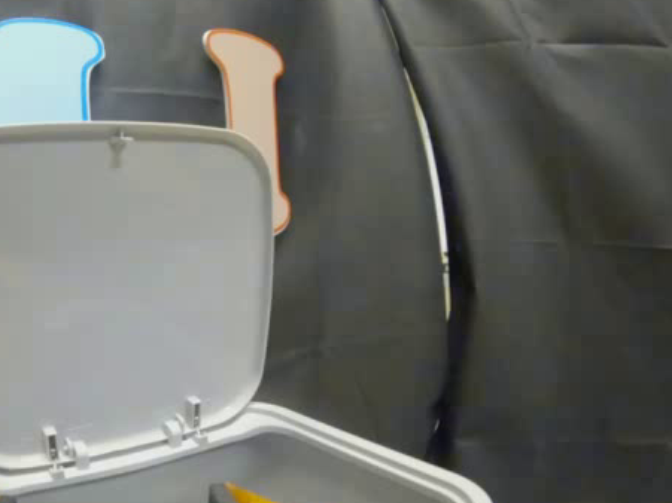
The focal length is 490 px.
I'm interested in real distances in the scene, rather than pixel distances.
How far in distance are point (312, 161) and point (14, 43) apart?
446 mm

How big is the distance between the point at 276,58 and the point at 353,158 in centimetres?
20.3

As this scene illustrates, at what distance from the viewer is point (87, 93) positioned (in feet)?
1.42

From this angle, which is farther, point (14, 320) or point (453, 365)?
point (453, 365)

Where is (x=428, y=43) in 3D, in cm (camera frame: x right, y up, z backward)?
(15.8, 30.9, -59.6)

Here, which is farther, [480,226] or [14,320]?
[480,226]

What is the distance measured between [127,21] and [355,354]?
576mm

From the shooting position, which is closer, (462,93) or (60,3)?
(60,3)

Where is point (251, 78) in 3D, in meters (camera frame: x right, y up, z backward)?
(-0.096, 0.271, -0.619)

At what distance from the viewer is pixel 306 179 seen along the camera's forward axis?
2.279 ft

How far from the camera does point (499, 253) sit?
58.8 centimetres

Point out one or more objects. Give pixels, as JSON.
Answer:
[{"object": "white desktop bin", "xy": [431, 490]}]

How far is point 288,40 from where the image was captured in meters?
0.73

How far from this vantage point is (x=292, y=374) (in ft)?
2.16

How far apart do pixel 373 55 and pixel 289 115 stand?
0.17m

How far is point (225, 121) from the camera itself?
59.8 cm

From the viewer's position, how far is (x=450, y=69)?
0.60m

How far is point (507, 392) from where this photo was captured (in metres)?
0.61
